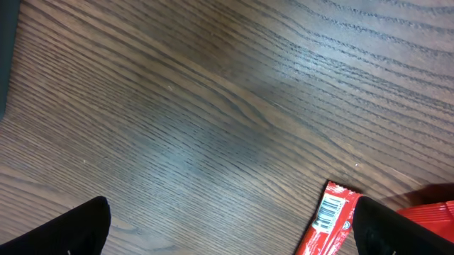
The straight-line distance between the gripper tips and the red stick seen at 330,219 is 13.5 centimetres.
